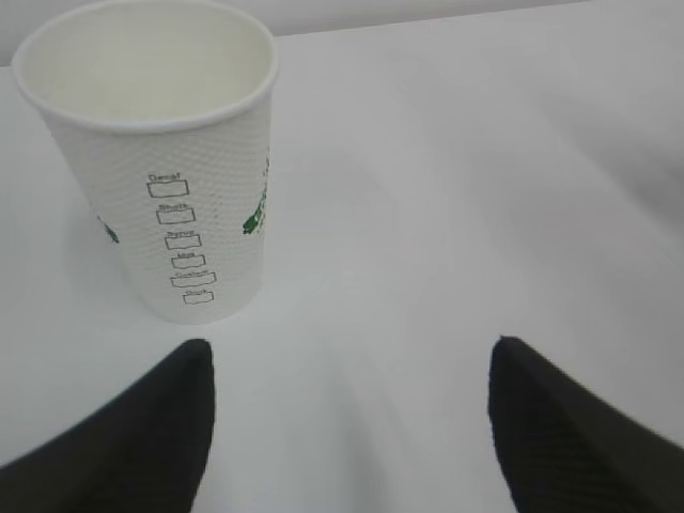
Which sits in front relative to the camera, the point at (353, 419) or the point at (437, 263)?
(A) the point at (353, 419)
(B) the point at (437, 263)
A
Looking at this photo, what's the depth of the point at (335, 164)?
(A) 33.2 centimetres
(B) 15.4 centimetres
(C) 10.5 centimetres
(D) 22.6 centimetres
A
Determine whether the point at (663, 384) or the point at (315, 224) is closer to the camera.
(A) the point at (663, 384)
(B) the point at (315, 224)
A
